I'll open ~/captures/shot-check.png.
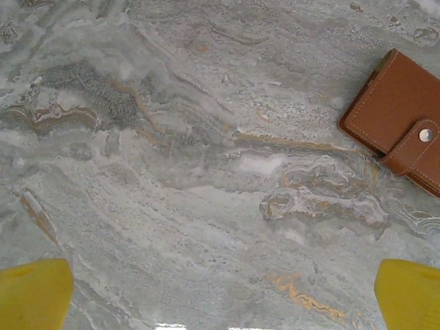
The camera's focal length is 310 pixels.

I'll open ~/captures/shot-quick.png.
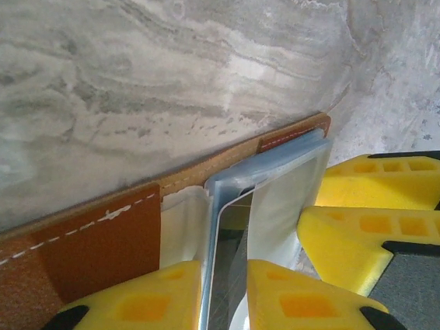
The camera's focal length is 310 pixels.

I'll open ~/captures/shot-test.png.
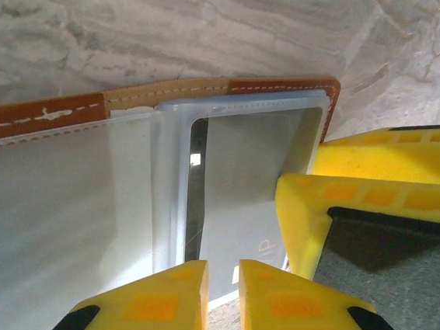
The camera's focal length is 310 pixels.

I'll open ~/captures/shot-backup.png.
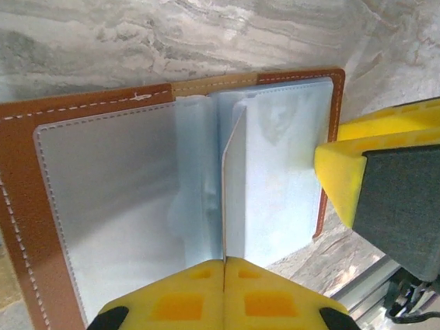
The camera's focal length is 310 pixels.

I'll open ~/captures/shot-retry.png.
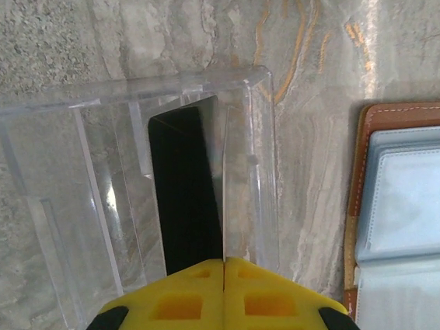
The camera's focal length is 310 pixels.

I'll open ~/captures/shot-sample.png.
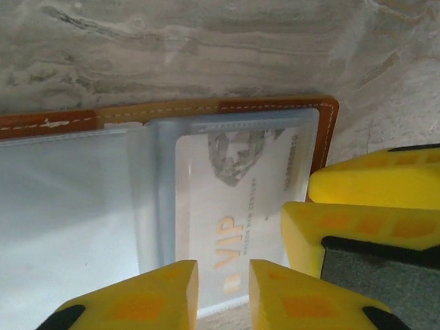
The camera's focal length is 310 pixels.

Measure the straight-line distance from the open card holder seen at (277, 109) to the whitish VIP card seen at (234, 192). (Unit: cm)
3.9 cm
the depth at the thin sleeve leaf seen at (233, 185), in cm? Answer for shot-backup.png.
13.1 cm
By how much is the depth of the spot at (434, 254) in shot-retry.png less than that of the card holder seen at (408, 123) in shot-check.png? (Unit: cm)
7.1 cm
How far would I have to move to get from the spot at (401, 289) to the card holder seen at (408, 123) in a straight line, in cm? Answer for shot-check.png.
18.9 cm
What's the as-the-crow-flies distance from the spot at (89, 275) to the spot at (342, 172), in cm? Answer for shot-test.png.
10.6 cm
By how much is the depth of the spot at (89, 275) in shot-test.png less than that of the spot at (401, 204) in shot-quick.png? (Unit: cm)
4.2 cm
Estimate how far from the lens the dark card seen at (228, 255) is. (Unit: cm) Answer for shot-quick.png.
9.9 cm
